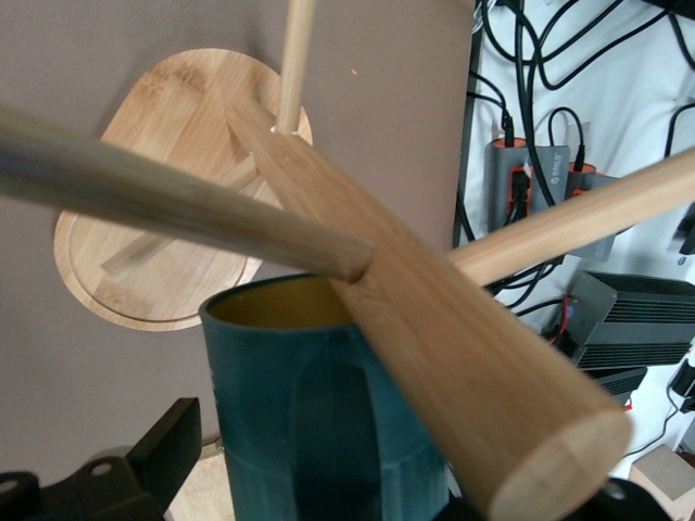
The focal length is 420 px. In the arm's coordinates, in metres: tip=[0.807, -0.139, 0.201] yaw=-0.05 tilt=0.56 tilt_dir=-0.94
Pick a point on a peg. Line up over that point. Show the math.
Peg: at (163, 195)
Going straight down, the gripper lands at: (239, 226)
Gap right in the picture ≈ -0.034 m
Gap up in the picture ≈ 0.115 m
Picture right, in the arm's axes = (cos(yaw), sin(yaw)) = (cos(-0.05), sin(-0.05)) = (0.999, -0.050)
Picture up, in the arm's axes = (-sin(yaw), cos(yaw)) = (0.050, 0.999)
Move = gap right × picture right + gap up × picture up = -0.034 × (0.999, -0.050) + 0.115 × (0.050, 0.999) = (-0.028, 0.117) m
Goal = tip + move = (0.807, -0.139) + (-0.028, 0.117) = (0.779, -0.022) m
Distance to move = √((-0.028)² + 0.117²) = 0.120 m
Lined up already (within 0.02 m)? 0.120 ≥ 0.02, so no
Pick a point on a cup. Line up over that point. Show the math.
Cup: at (315, 423)
Going straight down, the gripper lands at: (239, 226)
Gap right in the picture ≈ -0.015 m (measured in the arm's xy plane; from this camera angle, the point appears right of the landing spot)
Gap up in the picture ≈ 0.053 m (measured in the arm's xy plane; from this camera angle, the point appears below the landing spot)
Picture right, in the arm's axes = (cos(yaw), sin(yaw)) = (cos(-0.05), sin(-0.05)) = (0.999, -0.050)
Picture up, in the arm's axes = (-sin(yaw), cos(yaw)) = (0.050, 0.999)
Move = gap right × picture right + gap up × picture up = -0.015 × (0.999, -0.050) + 0.053 × (0.050, 0.999) = (-0.012, 0.054) m
Goal = tip + move = (0.807, -0.139) + (-0.012, 0.054) = (0.795, -0.085) m
Distance to move = √((-0.012)² + 0.054²) = 0.055 m
Lined up already (within 0.02 m)? 0.055 ≥ 0.02, so no
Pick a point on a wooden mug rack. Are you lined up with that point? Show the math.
Wooden mug rack: at (434, 326)
Going straight down, the gripper lands at: (239, 226)
Gap right in the picture ≈ 0.002 m
Gap up in the picture ≈ 0.092 m (measured in the arm's xy plane; from this camera angle, the point appears below the landing spot)
Picture right, in the arm's axes = (cos(yaw), sin(yaw)) = (cos(-0.05), sin(-0.05)) = (0.999, -0.050)
Picture up, in the arm's axes = (-sin(yaw), cos(yaw)) = (0.050, 0.999)
Move = gap right × picture right + gap up × picture up = 0.002 × (0.999, -0.050) + 0.092 × (0.050, 0.999) = (0.007, 0.092) m
Goal = tip + move = (0.807, -0.139) + (0.007, 0.092) = (0.814, -0.047) m
Distance to move = √(0.007² + 0.092²) = 0.092 m
Lined up (within 0.02 m)? 0.092 ≥ 0.02, so no
